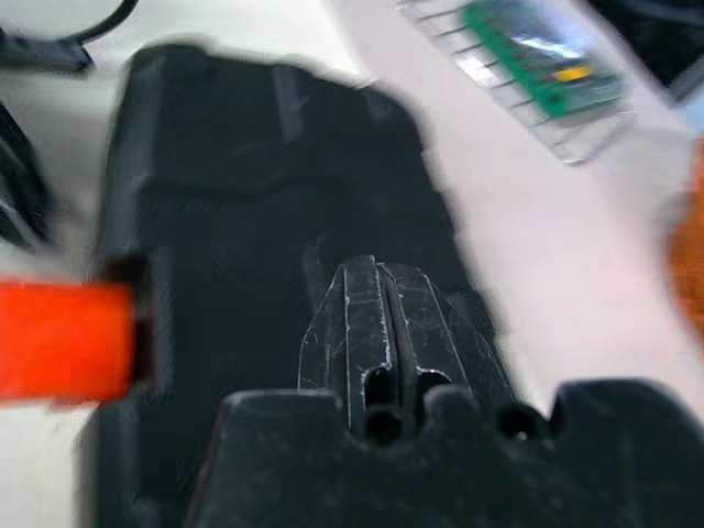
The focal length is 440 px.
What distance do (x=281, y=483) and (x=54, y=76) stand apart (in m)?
0.225

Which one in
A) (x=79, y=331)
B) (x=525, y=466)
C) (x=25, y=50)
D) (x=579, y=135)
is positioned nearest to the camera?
(x=525, y=466)

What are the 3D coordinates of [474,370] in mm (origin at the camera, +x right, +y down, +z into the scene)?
(19, 17, 68)

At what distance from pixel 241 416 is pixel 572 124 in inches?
15.18

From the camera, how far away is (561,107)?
1.108 ft

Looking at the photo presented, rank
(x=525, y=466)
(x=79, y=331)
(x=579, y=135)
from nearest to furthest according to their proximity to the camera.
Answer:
(x=525, y=466), (x=79, y=331), (x=579, y=135)

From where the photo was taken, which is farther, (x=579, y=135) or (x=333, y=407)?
(x=579, y=135)

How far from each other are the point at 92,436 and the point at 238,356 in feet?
0.129

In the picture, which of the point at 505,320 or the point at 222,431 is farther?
the point at 505,320

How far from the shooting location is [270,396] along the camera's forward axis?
0.061 m

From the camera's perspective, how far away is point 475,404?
6.2 centimetres

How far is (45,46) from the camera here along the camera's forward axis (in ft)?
0.641

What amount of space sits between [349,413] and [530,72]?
35.8 cm

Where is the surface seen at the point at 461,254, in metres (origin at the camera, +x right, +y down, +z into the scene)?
(0.049, -0.004, 0.193)

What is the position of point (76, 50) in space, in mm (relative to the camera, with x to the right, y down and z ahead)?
(-127, -99, 200)

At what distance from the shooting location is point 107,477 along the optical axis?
99 mm

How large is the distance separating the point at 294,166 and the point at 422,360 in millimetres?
110

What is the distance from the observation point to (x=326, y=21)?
0.318m

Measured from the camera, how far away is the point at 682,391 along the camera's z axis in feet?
0.778

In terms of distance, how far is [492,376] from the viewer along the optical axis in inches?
2.70

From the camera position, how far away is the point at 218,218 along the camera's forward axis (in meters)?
0.135

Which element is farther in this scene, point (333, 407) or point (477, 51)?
point (477, 51)

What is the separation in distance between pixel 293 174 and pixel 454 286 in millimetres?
80
